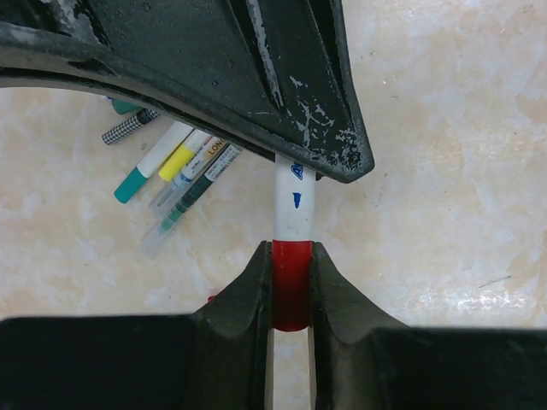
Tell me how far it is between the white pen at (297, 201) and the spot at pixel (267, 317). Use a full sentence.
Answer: A string stretched from the white pen at (297, 201) to the spot at pixel (267, 317) would measure 41 millimeters.
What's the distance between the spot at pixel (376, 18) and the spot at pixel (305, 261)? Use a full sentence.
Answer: The distance from the spot at pixel (376, 18) to the spot at pixel (305, 261) is 176 millimeters.
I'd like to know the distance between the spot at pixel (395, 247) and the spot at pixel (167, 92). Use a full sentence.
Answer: A straight line from the spot at pixel (395, 247) to the spot at pixel (167, 92) would be 194 millimeters long.
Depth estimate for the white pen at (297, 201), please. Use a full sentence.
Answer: The white pen at (297, 201) has a depth from the camera of 115 millimeters.
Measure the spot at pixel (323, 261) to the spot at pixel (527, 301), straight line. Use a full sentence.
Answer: Taking depth into account, the spot at pixel (323, 261) and the spot at pixel (527, 301) are 182 millimeters apart.
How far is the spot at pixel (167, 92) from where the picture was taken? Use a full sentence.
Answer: The spot at pixel (167, 92) sits 86 millimeters from the camera.
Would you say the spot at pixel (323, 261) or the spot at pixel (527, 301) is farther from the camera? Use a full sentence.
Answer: Of the spot at pixel (323, 261) and the spot at pixel (527, 301), the more remote from the camera is the spot at pixel (527, 301).
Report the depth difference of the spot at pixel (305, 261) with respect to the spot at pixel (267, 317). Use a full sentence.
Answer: Taking the spot at pixel (267, 317) as the reference, the spot at pixel (305, 261) is farther away by 32 millimeters.
